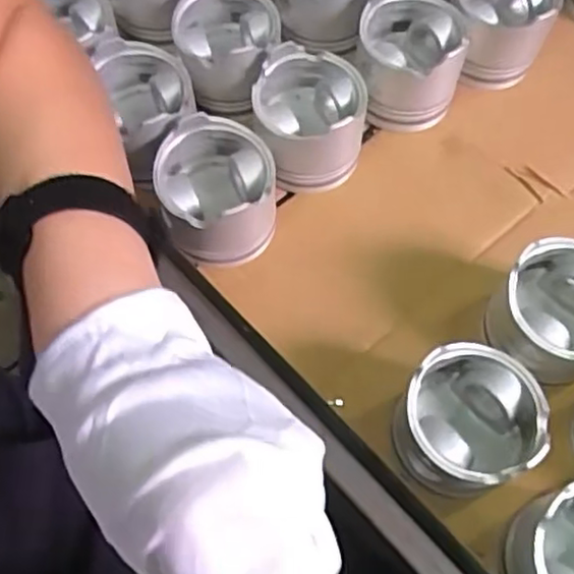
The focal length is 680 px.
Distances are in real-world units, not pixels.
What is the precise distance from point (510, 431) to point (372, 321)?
13.5 centimetres

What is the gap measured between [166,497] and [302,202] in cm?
41.9

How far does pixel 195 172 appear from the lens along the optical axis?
57.1 cm

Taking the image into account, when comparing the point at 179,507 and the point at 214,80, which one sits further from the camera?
the point at 214,80

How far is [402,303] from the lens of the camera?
1.836 feet

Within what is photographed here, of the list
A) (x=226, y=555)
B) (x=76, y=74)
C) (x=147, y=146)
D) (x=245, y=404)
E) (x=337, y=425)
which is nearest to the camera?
(x=226, y=555)

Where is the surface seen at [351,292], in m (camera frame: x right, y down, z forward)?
(0.053, 0.005, 0.563)

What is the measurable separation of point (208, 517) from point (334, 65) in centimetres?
45.8

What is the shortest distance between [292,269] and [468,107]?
0.229 m

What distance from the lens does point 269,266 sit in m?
0.572

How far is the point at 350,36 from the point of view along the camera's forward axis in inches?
25.06

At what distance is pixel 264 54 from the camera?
22.34 inches

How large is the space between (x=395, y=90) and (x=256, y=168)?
155mm

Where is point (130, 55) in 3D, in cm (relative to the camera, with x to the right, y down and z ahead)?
(-12.9, -19.2, 56.7)

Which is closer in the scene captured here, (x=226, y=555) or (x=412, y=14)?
(x=226, y=555)

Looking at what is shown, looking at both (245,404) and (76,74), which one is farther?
(76,74)

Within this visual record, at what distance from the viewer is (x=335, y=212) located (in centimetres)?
59.0

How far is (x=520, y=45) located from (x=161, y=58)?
0.315m

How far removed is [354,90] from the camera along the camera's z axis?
0.568m

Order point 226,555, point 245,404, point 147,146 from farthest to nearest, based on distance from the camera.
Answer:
1. point 147,146
2. point 245,404
3. point 226,555

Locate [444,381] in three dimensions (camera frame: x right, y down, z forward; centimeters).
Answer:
(11.6, 6.9, 50.4)

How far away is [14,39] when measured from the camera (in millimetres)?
323

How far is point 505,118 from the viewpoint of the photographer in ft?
2.077
